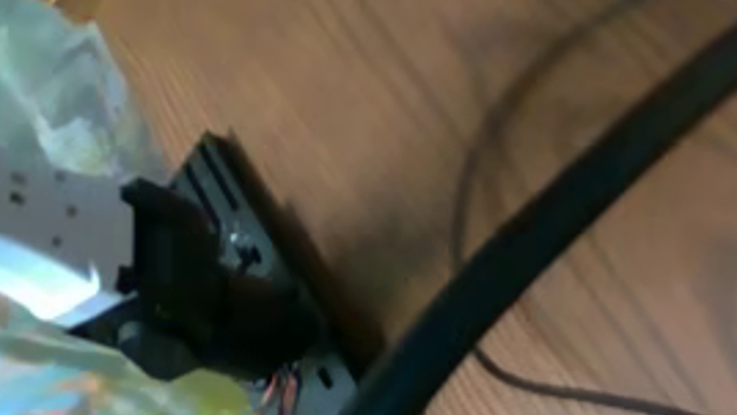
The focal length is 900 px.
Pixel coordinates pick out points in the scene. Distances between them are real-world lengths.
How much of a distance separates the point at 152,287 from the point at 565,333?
0.641 feet

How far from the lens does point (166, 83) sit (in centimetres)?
78.1

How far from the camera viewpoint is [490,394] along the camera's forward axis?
457 mm

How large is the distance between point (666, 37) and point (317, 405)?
0.823 ft

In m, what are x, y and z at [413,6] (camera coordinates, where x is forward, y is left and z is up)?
(0.593, -0.025, 0.125)

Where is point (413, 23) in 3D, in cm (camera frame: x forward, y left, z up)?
(58.7, -2.5, 11.4)

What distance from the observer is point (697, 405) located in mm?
392

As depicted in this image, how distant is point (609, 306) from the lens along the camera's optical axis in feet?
1.42

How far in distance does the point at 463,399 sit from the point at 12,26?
69.9cm

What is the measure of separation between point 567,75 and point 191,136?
0.34 meters

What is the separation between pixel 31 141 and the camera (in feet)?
3.33

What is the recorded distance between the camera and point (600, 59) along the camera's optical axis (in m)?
0.48

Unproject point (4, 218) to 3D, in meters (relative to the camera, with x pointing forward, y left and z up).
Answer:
(0.362, 0.155, -0.004)

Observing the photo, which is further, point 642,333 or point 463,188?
point 463,188

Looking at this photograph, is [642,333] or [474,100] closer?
[642,333]

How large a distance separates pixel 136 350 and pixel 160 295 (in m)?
0.03

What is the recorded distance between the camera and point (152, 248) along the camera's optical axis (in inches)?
16.87

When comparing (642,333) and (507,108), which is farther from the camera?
(507,108)

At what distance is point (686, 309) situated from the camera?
41.0 cm

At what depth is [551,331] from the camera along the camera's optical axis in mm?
448

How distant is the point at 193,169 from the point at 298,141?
0.305ft
